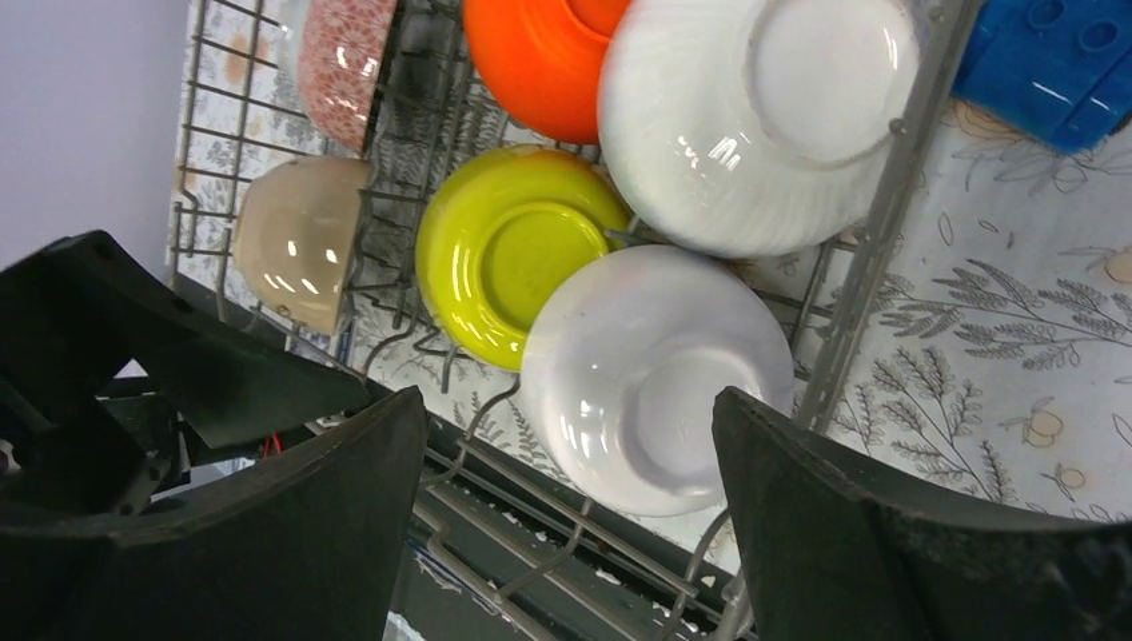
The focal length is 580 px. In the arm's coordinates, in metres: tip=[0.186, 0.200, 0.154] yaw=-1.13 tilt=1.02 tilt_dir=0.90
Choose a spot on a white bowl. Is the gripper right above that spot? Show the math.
White bowl: pixel (654, 333)
Where the gripper would land: (670, 379)
Gap right in the picture ~ -0.005 m
Gap up in the picture ~ 0.016 m
Picture right, in the arm's axes = (cos(yaw), sin(yaw)) = (cos(-1.13), sin(-1.13)) = (0.427, -0.904)
Picture up, in the arm's axes = (-sin(yaw), cos(yaw)) = (0.904, 0.427)
Move = gap right * picture right + gap up * picture up = -0.005 * (0.427, -0.904) + 0.016 * (0.904, 0.427) = (0.012, 0.011) m
Goal = tip + move = (0.186, 0.200) + (0.012, 0.011) = (0.198, 0.211) m
Distance to move = sqrt(0.012**2 + 0.011**2) = 0.016 m
Lined up (within 0.02 m)? 0.016 < 0.02, so yes
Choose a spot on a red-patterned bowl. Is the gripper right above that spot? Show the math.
Red-patterned bowl: pixel (339, 34)
Where the gripper would land: (670, 379)
Gap right in the picture ~ -0.189 m
Gap up in the picture ~ 0.172 m
Picture right, in the arm's axes = (cos(yaw), sin(yaw)) = (cos(-1.13), sin(-1.13)) = (0.427, -0.904)
Picture up, in the arm's axes = (-sin(yaw), cos(yaw)) = (0.904, 0.427)
Move = gap right * picture right + gap up * picture up = -0.189 * (0.427, -0.904) + 0.172 * (0.904, 0.427) = (0.075, 0.244) m
Goal = tip + move = (0.186, 0.200) + (0.075, 0.244) = (0.261, 0.444) m
Distance to move = sqrt(0.075**2 + 0.244**2) = 0.255 m
Lined up (within 0.02 m)? 0.255 >= 0.02, so no
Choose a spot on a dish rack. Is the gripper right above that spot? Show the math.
Dish rack: pixel (442, 123)
Where the gripper would land: (670, 379)
Gap right in the picture ~ -0.209 m
Gap up in the picture ~ 0.154 m
Picture right, in the arm's axes = (cos(yaw), sin(yaw)) = (cos(-1.13), sin(-1.13)) = (0.427, -0.904)
Picture up, in the arm's axes = (-sin(yaw), cos(yaw)) = (0.904, 0.427)
Move = gap right * picture right + gap up * picture up = -0.209 * (0.427, -0.904) + 0.154 * (0.904, 0.427) = (0.050, 0.255) m
Goal = tip + move = (0.186, 0.200) + (0.050, 0.255) = (0.236, 0.455) m
Distance to move = sqrt(0.050**2 + 0.255**2) = 0.260 m
Lined up (within 0.02 m)? 0.260 >= 0.02, so no
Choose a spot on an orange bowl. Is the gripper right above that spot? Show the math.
Orange bowl: pixel (535, 39)
Where the gripper would land: (670, 379)
Gap right in the picture ~ -0.054 m
Gap up in the picture ~ 0.129 m
Picture right, in the arm's axes = (cos(yaw), sin(yaw)) = (cos(-1.13), sin(-1.13)) = (0.427, -0.904)
Picture up, in the arm's axes = (-sin(yaw), cos(yaw)) = (0.904, 0.427)
Move = gap right * picture right + gap up * picture up = -0.054 * (0.427, -0.904) + 0.129 * (0.904, 0.427) = (0.094, 0.104) m
Goal = tip + move = (0.186, 0.200) + (0.094, 0.104) = (0.280, 0.304) m
Distance to move = sqrt(0.094**2 + 0.104**2) = 0.140 m
Lined up (within 0.02 m)? 0.140 >= 0.02, so no
